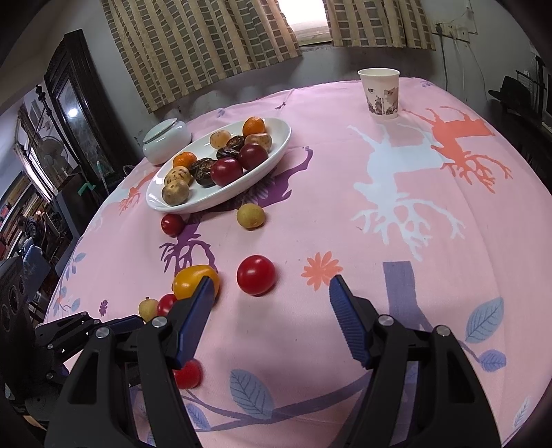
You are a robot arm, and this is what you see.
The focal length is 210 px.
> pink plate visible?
no
